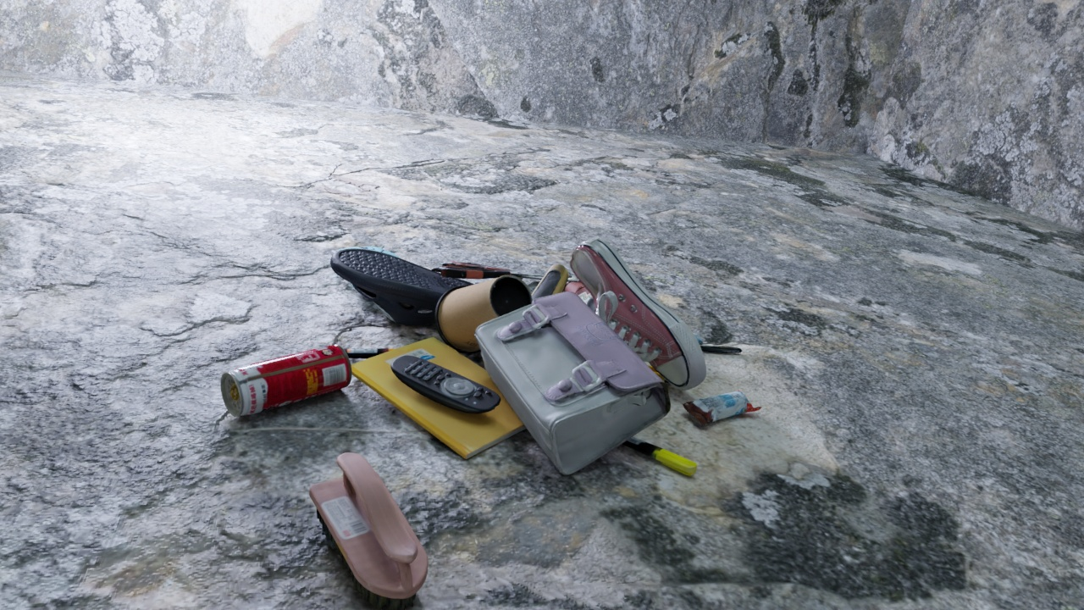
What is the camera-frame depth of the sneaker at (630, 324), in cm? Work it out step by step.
Edge pixels: (573, 250), (702, 380)
Physical size across the line of sight ≈ 23.7 cm
Size in the image = √((702 − 573)² + (380 − 250)²) = 183 px
Focal length ≈ 780 px
Distance from the camera = focal length × physical size ÷ size in the image = 780 × 23.7 ÷ 183 = 101.0 cm
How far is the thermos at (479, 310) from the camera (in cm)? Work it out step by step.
Edge pixels: (444, 341), (515, 276)
Physical size across the line of sight ≈ 12.3 cm
Size in the image = √((515 − 444)² + (341 − 276)²) = 96 px
Distance from the camera = focal length × physical size ÷ size in the image = 780 × 12.3 ÷ 96 = 99.9 cm
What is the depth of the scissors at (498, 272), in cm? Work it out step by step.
Edge pixels: (431, 270), (567, 272)
Physical size across the line of sight ≈ 20.5 cm
Size in the image = √((567 − 431)² + (272 − 270)²) = 136 px
Distance from the camera = focal length × physical size ÷ size in the image = 780 × 20.5 ÷ 136 = 117.6 cm
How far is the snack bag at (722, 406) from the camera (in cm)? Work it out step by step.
Edge pixels: (695, 421), (759, 406)
Physical size across the line of sight ≈ 8.3 cm
Size in the image = √((759 − 695)² + (421 − 406)²) = 66 px
Distance from the camera = focal length × physical size ÷ size in the image = 780 × 8.3 ÷ 66 = 98.1 cm
